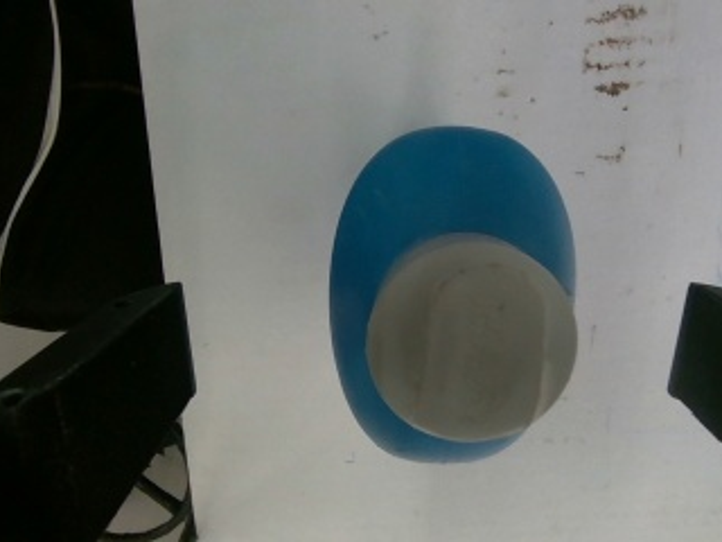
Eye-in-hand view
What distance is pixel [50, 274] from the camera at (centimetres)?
Approximately 34.8 centimetres
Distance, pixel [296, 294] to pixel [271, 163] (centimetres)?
Approximately 7.1 centimetres
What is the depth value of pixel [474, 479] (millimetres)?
Approximately 287 millimetres
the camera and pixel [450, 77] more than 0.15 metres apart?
Yes
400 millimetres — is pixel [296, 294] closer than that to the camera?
Yes
